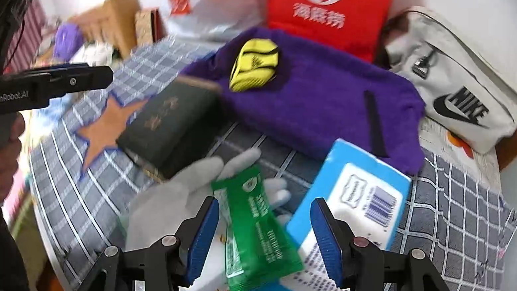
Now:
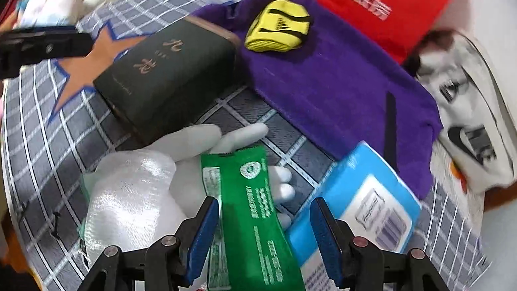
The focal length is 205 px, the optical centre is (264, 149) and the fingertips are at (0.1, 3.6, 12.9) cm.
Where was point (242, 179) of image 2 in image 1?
[244, 193]
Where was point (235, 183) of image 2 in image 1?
[239, 197]
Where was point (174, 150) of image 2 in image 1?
[187, 182]
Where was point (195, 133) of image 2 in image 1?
[202, 165]
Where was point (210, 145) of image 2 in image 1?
[216, 173]
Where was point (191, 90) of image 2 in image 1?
[193, 135]
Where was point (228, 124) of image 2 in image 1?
[230, 155]
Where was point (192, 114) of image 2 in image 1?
[198, 153]
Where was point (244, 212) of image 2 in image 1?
[248, 216]
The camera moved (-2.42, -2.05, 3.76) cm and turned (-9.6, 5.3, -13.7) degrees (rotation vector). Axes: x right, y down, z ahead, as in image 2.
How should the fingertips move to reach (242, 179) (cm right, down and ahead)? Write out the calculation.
Same point in image 1: (244, 193)
Lens distortion: small
Corrected for the turn = (244, 193) rotated by (9.6, -5.3, 13.7) degrees = (220, 151)
Disparity in y = 151 − 179 = -28 px
Pixels from centre = 151 − 149 = 2 px
Depth = (focal length × move down − pixels from centre × move ahead) / disparity = (205 × (-2.05) − 2 × 3.76) / (-28) = (-420.25 − 7.52) / (-28) = -427.77 / (-28) = 15.3 cm
Right of the camera = (x − centre x) × depth / focal length = (242 − 264) × 15.3 / 205 = -1.6 cm
Down from the camera = (y − centre y) × depth / focal length = (179 − 149) × 15.3 / 205 = 2.2 cm
From the fingertips = (right, down, depth) − fingertips = (-1.6, 2.2, 15.3) − (0.1, 3.6, 12.9) = (-1.7, -1.4, 2.4) cm
If I closed now, would that point be between the fingertips? no
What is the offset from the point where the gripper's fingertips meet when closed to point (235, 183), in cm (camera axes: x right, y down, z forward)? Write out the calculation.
Same point in image 1: (239, 197)
Lens distortion: small
Corrected for the turn = (239, 197) rotated by (9.6, -5.3, 13.7) degrees = (214, 153)
Disparity in y = 153 − 183 = -30 px
Pixels from centre = 153 − 149 = 4 px
Depth = (focal length × move down − pixels from centre × move ahead) / disparity = (205 × (-2.05) − 4 × 3.76) / (-30) = (-420.25 − 15.04) / (-30) = -435.29 / (-30) = 14.5 cm
Right of the camera = (x − centre x) × depth / focal length = (235 − 264) × 14.5 / 205 = -2.1 cm
Down from the camera = (y − centre y) × depth / focal length = (183 − 149) × 14.5 / 205 = 2.4 cm
From the fingertips = (right, down, depth) − fingertips = (-2.1, 2.4, 14.5) − (0.1, 3.6, 12.9) = (-2.2, -1.2, 1.6) cm
If I closed now, would that point be between the fingertips? no
